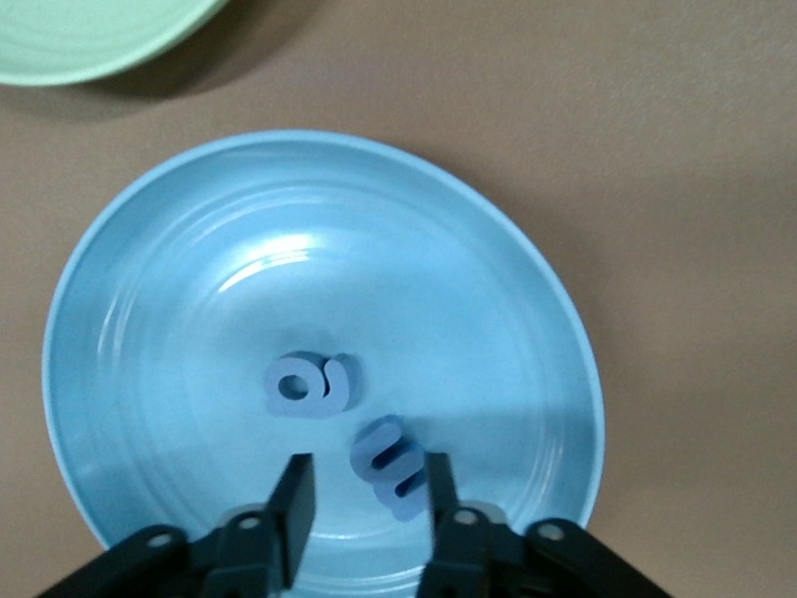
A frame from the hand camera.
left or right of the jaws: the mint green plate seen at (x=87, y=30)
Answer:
left
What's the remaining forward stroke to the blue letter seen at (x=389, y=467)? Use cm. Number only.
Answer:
1.9
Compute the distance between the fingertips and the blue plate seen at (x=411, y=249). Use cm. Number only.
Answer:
8.0
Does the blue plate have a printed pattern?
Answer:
No, it's plain blue, with only glossy reflections and faint rings on its surface.
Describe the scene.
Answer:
A shiny blue plate sits on a plain brown surface with two small blue letter-like pieces on it. Part of a pale green dish shows in the top left corner. Two black gripper fingers reach in from the bottom edge.
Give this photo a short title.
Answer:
Gripper Over a Blue Plate
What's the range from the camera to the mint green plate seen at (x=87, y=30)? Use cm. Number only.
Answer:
16.9
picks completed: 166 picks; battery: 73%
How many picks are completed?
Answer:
166 picks have been completed.
